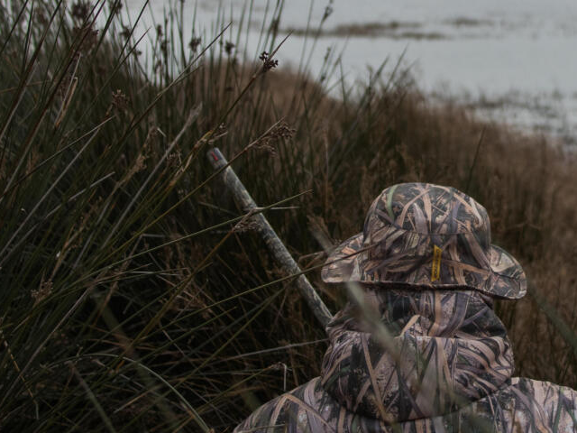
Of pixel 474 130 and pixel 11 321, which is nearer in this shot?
pixel 11 321

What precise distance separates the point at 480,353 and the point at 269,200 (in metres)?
1.40

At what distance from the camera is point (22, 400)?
2031 mm

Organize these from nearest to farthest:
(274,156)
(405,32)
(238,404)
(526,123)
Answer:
(238,404)
(274,156)
(526,123)
(405,32)

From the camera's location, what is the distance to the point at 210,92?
297 cm

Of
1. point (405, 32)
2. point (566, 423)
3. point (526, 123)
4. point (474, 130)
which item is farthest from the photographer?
point (405, 32)

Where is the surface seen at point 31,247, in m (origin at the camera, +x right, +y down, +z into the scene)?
(-0.54, 0.07, 2.32)

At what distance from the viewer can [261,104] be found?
3289 millimetres

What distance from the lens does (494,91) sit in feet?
40.3

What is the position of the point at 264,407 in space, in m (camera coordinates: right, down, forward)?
(-0.04, 0.31, 1.73)

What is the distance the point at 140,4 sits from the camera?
514 cm

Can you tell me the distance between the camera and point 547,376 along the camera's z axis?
9.28ft

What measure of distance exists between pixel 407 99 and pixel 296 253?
12.7ft

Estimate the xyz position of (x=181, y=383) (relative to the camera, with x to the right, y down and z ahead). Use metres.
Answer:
(-0.24, 0.38, 2.42)

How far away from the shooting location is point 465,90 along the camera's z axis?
1226 cm

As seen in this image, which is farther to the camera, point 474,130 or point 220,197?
point 474,130

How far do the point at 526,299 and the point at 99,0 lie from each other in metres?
2.20

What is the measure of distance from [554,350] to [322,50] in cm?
1533

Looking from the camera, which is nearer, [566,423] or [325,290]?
[566,423]

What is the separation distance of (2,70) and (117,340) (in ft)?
2.58

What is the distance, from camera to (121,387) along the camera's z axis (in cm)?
214

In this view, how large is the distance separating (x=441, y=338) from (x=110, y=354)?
88 centimetres

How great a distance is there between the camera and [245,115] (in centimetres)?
324
